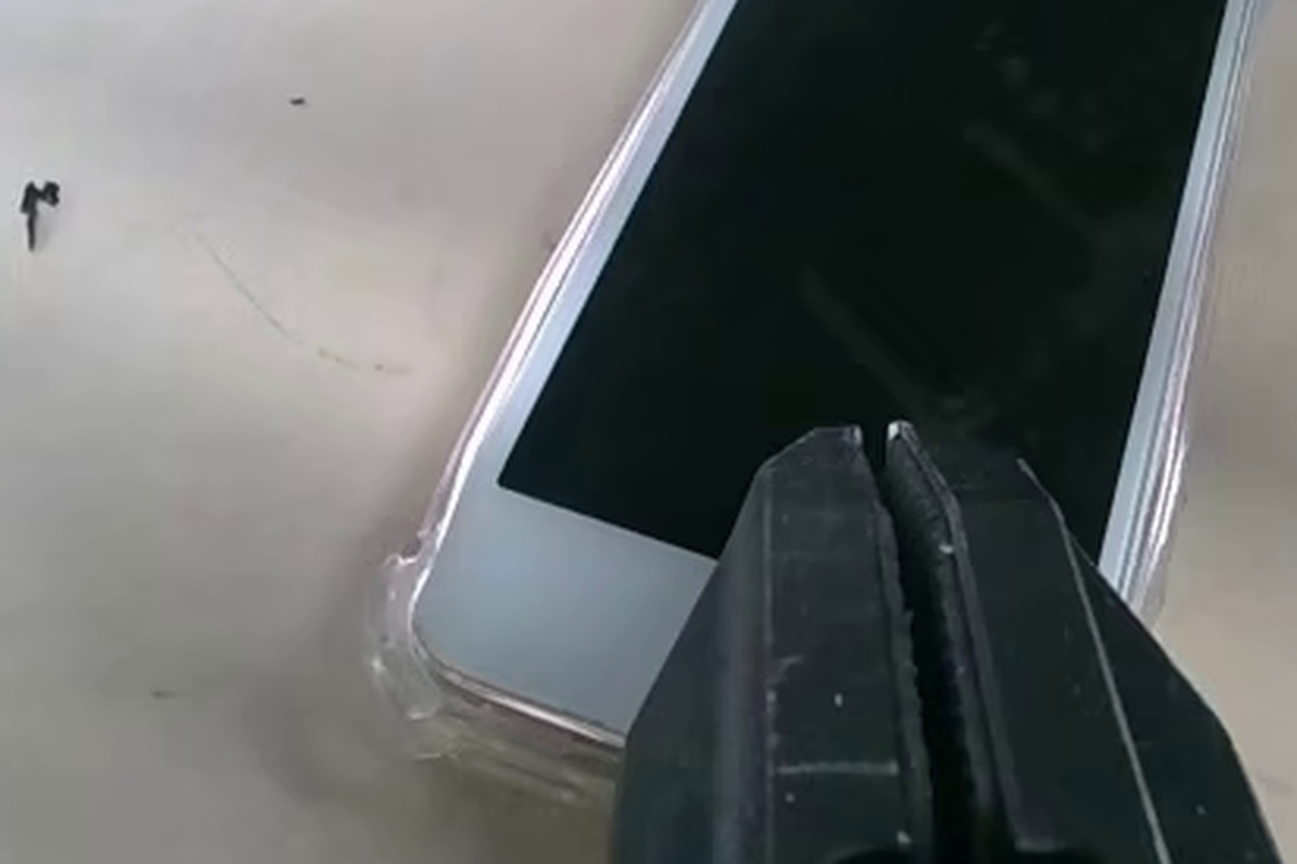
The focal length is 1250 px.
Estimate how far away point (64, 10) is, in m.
0.132
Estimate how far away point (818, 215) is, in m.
0.119
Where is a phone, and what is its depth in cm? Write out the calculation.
Pixel: (912, 180)
Edge pixels: (563, 240), (1183, 390)
Apparent size = √((1183 - 563)² + (390 - 240)²) = 638 px
Actual size ≈ 5.7 cm
Distance = focal length · actual size / apparent size = 1250 · 5.7 / 638 = 11.2 cm
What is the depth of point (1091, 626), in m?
0.069
